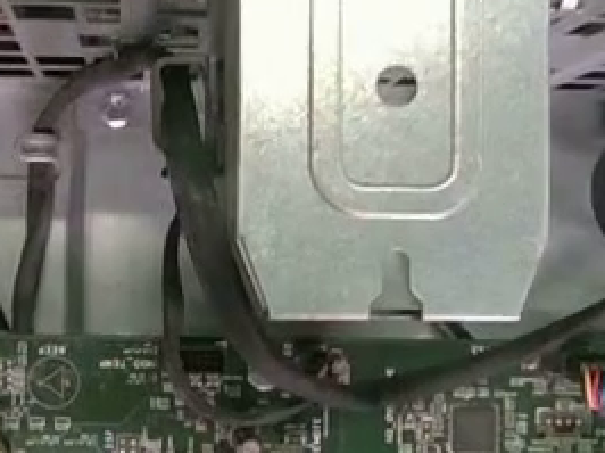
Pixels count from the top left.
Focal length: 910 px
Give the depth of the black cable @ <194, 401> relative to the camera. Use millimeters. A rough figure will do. approx. 216 millimetres
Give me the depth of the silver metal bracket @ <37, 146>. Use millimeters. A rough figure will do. approx. 229 millimetres
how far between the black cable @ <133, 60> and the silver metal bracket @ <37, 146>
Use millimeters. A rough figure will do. approx. 49 millimetres
